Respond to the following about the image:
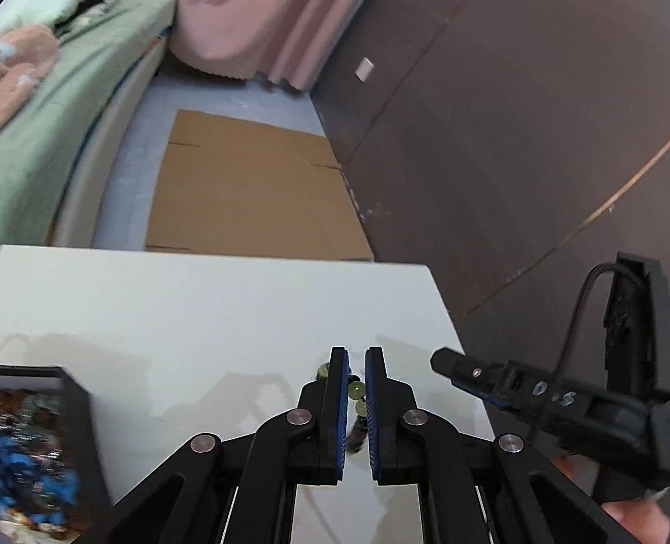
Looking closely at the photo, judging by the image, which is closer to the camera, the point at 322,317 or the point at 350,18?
the point at 322,317

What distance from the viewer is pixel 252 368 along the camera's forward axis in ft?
0.654

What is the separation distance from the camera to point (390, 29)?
0.903 m

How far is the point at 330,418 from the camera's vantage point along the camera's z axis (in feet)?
0.257

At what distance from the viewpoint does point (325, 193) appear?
1.051 meters

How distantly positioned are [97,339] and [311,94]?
1.604 meters

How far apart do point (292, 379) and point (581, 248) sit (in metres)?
0.542

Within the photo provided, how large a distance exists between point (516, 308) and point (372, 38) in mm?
1147

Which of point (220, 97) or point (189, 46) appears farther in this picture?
point (220, 97)

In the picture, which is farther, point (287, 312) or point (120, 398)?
point (287, 312)

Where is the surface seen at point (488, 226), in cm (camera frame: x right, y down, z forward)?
(33.7, -10.2, 61.9)

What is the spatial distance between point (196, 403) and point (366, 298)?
168mm

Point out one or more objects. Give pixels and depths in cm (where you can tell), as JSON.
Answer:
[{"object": "white tabletop", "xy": [201, 308], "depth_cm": 20.6}, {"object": "beaded bracelet", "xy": [355, 391]}]

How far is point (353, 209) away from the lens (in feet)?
3.481

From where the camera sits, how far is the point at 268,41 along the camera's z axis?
105.0 centimetres

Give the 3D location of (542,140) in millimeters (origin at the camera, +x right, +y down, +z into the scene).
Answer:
(421, -273, 491)

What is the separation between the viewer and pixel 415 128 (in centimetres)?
81.7

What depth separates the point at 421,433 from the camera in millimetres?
70
